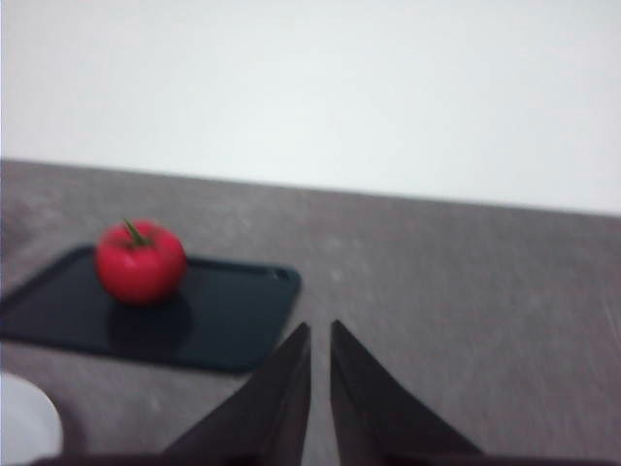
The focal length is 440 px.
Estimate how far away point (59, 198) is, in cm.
65.2
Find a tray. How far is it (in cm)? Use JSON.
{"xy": [223, 316], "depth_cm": 41.0}
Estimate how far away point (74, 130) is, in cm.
77.1
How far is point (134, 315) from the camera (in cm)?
40.5
